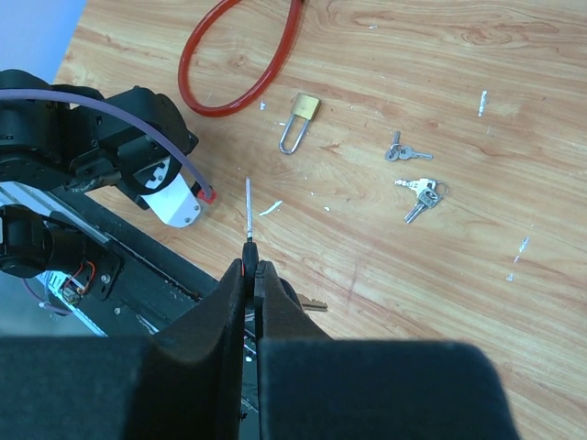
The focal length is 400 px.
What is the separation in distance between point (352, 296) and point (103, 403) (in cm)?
40.4

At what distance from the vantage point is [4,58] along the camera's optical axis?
66.7cm

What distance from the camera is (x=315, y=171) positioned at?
461 millimetres

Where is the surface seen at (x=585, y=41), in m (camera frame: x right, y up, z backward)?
(0.264, 0.162, -0.369)

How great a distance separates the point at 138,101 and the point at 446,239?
311 mm

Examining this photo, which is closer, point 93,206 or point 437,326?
point 437,326

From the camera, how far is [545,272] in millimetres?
354

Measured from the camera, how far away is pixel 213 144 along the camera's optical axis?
1.743ft

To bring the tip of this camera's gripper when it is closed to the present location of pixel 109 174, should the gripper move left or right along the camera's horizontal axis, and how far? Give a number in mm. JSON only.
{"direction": "left", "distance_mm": 156}

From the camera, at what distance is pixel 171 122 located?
0.353 m

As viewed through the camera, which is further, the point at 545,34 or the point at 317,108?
the point at 317,108

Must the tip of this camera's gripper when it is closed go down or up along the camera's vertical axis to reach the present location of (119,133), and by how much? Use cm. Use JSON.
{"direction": "up", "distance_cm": 9.2}

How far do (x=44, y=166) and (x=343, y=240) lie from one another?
29.3 cm

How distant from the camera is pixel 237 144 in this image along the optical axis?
514mm

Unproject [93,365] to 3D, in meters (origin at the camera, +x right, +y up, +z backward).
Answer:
(-0.017, -0.012, -0.032)

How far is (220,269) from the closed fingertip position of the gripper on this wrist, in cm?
35.7

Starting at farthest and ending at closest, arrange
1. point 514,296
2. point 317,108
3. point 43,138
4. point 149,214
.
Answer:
point 149,214 > point 317,108 > point 514,296 > point 43,138

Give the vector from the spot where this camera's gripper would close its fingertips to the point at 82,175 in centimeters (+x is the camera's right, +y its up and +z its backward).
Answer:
(-17.4, 5.8, -19.1)

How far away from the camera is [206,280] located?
509mm

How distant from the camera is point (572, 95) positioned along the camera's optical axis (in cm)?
36.7

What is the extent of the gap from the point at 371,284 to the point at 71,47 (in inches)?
27.51

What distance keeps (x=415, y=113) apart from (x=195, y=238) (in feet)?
1.014

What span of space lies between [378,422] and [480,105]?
42.8cm

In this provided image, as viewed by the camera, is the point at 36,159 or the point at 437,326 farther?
the point at 437,326

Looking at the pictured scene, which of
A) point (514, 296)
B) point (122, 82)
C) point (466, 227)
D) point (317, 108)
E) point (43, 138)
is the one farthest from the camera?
point (122, 82)

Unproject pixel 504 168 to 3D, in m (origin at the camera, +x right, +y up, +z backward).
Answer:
(0.198, 0.049, -0.381)

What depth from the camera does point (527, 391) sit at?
346 mm
